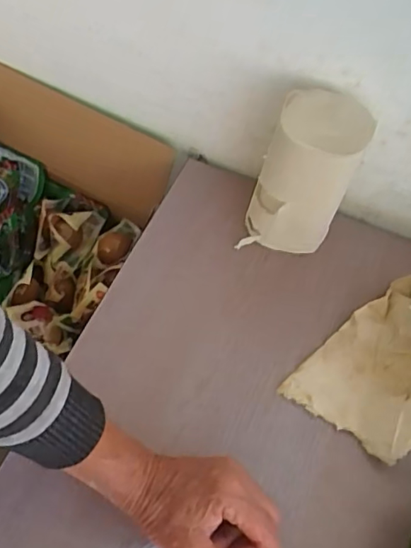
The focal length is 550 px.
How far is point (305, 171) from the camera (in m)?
0.469
